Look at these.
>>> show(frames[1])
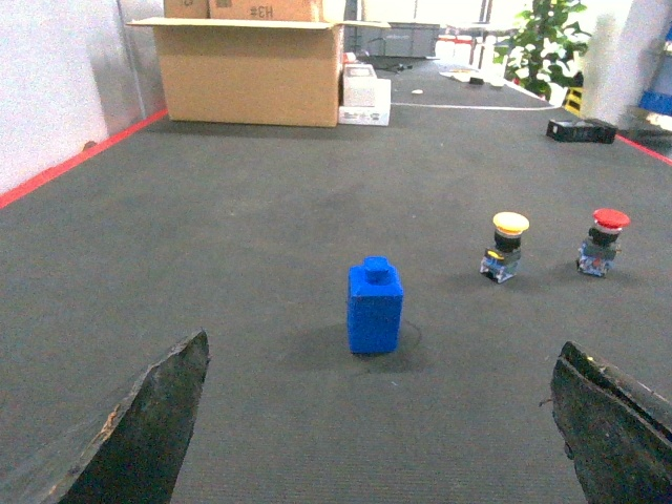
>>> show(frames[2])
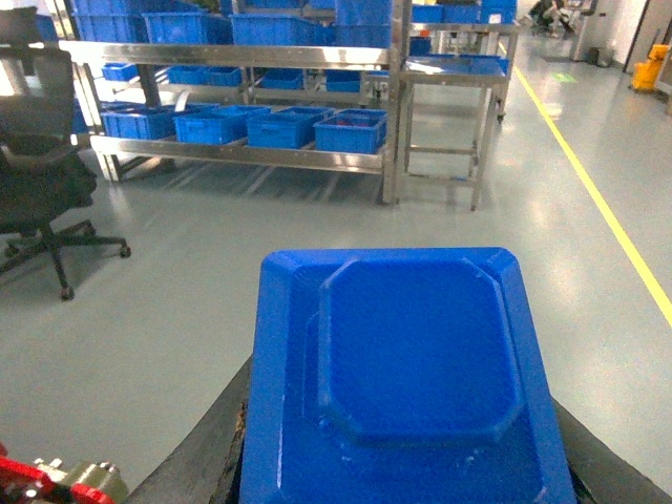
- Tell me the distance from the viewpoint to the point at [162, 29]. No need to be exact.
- That's 88 inches.
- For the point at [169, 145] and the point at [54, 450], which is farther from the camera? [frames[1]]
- Probably the point at [169, 145].
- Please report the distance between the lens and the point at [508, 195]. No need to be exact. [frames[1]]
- Looks like 30 inches.
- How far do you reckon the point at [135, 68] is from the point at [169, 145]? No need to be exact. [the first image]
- Roughly 14 inches.
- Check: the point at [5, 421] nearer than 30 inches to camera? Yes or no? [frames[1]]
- yes
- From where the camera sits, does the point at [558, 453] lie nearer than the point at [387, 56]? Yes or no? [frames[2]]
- yes
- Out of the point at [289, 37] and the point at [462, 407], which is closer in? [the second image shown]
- the point at [462, 407]
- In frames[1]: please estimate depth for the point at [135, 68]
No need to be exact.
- I'd estimate 45 inches.
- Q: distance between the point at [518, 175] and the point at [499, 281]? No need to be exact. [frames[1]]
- Around 17 inches, point to point.
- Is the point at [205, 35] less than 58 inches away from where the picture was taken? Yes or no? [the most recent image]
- no
